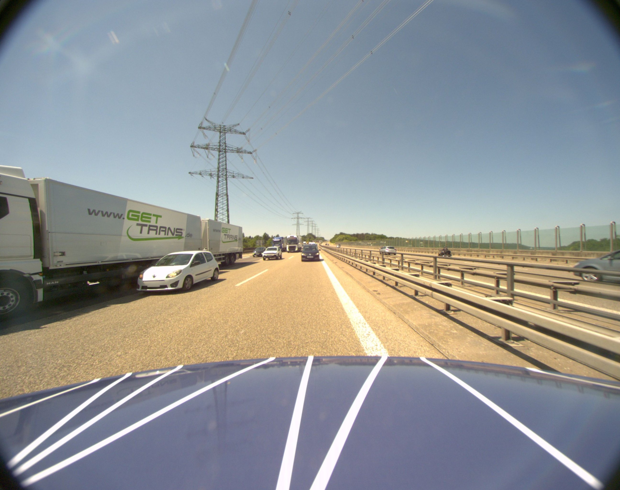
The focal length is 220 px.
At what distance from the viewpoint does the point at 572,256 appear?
2026 centimetres

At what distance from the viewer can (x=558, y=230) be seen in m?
21.6

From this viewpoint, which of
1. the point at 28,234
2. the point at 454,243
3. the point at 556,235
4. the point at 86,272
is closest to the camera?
the point at 28,234

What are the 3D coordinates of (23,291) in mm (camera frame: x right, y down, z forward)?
(-7270, 1109, 5492)

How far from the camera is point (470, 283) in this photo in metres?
9.12

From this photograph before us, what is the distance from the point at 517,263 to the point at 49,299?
31391 millimetres

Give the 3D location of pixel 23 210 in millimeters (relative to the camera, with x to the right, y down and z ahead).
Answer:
(-7322, -937, 5542)

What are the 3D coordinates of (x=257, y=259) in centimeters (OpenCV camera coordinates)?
(-668, 155, 2706)

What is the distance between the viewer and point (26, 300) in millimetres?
5473

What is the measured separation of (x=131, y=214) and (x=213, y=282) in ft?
14.0

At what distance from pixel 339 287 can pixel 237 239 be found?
48.8 feet

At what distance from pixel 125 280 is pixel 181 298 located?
119 inches

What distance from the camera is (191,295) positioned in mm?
7875

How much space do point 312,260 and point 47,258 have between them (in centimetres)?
1832

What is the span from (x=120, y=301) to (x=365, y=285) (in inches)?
340

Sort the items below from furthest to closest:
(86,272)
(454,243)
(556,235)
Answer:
(454,243), (556,235), (86,272)

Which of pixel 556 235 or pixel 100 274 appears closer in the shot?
pixel 100 274

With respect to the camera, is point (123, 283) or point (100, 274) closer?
point (100, 274)

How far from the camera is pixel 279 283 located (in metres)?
9.65

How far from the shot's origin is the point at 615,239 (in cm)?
1757

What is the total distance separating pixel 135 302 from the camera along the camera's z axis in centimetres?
723

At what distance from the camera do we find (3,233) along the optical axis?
5167 millimetres

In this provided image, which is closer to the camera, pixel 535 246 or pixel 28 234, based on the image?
pixel 28 234
